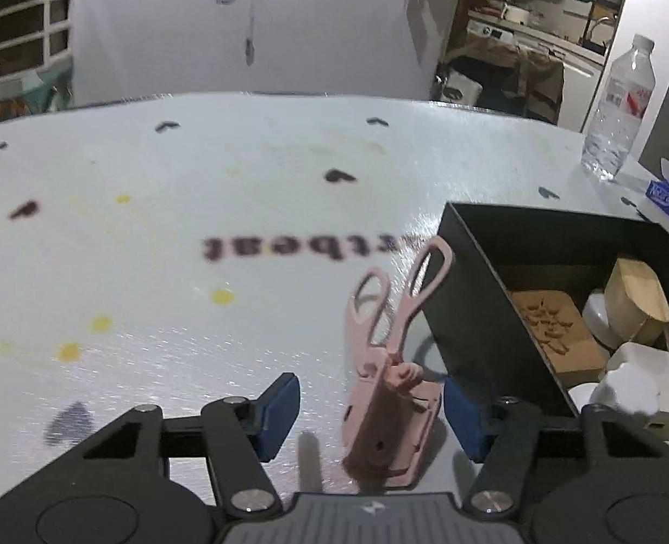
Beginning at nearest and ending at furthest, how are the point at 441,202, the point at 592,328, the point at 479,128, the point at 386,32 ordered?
1. the point at 592,328
2. the point at 441,202
3. the point at 479,128
4. the point at 386,32

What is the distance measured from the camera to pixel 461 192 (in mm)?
365

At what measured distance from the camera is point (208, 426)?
0.287ft

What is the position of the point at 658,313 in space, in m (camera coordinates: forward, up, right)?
(0.189, -0.023, 0.196)

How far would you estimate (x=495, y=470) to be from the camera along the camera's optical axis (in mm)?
66

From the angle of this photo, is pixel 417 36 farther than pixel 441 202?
Yes

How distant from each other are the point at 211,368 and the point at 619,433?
0.18 meters

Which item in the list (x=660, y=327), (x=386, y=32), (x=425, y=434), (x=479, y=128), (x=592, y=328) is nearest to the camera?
(x=425, y=434)

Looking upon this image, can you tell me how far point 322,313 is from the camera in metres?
0.23

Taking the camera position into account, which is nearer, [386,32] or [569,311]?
[569,311]

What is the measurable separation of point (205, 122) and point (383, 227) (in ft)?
0.89

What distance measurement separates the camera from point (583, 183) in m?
0.45

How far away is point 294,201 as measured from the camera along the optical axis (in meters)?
0.32

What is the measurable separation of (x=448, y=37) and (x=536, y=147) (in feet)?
2.64

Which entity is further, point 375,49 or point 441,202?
point 375,49

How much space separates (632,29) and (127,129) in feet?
6.86

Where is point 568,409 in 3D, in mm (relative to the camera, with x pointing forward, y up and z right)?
(111, -45, 76)

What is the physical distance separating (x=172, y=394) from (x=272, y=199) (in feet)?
0.60

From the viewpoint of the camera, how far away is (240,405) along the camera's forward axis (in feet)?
0.34

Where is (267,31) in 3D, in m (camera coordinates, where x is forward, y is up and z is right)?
(1.003, 0.681, -0.205)

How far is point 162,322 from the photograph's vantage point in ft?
0.69

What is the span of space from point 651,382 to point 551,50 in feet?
8.18

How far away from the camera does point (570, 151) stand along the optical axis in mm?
538
